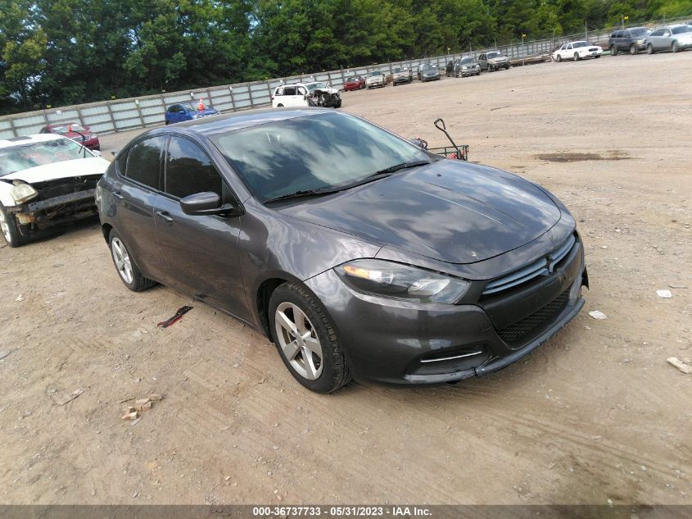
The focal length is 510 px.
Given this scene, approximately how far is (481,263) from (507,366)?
572mm

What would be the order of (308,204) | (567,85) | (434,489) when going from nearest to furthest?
(434,489) → (308,204) → (567,85)

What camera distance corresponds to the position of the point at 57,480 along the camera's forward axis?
9.49 ft

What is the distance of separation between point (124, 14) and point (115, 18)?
1.13 meters

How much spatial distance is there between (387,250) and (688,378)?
6.21 ft

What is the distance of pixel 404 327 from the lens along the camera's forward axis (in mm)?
2703

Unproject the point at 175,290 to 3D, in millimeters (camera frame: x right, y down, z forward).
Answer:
(-1490, 272, 4488)

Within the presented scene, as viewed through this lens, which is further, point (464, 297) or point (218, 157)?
point (218, 157)

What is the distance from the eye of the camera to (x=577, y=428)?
2.71 m

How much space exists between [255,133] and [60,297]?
3319mm

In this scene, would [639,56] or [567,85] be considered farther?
[639,56]

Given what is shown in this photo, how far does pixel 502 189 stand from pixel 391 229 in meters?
1.05

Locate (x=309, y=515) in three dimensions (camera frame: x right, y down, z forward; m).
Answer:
(-0.18, 1.23, 2.46)

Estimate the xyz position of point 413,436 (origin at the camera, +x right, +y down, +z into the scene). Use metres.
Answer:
(0.37, 0.98, 2.83)

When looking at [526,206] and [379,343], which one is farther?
[526,206]

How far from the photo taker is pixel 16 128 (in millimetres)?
31547

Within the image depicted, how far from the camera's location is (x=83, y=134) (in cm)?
2209

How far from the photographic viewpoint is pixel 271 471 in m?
2.74

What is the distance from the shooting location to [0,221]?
26.8 ft

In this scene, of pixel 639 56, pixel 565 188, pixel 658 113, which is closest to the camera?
pixel 565 188

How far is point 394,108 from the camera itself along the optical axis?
2280cm

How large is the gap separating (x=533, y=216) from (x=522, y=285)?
1.98 ft

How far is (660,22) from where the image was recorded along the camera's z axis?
56.0 metres
